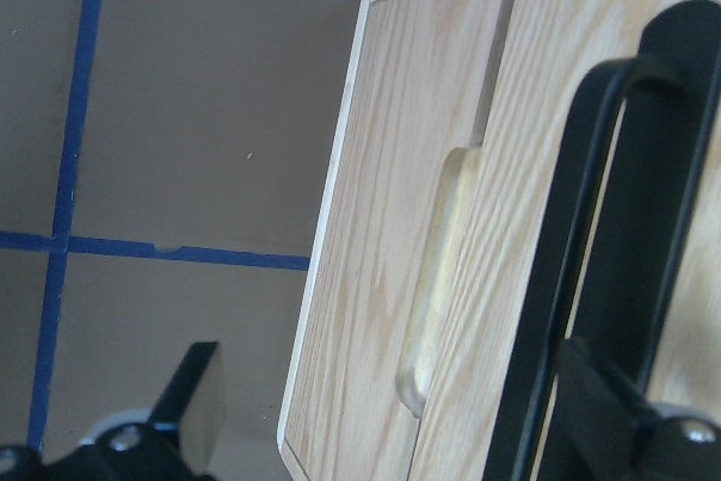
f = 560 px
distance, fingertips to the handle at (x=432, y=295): 10.9 cm
